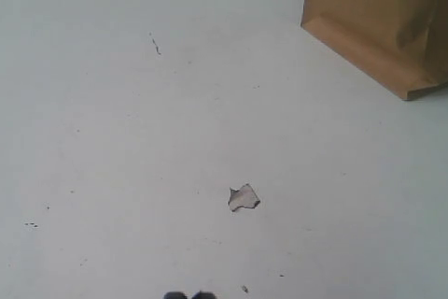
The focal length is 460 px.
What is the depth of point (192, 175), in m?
0.32
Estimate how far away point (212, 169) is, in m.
0.33
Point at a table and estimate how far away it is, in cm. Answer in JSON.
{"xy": [74, 140], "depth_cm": 35.9}
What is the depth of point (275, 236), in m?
0.28
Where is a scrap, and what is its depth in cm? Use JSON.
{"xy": [243, 196], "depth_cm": 30.6}
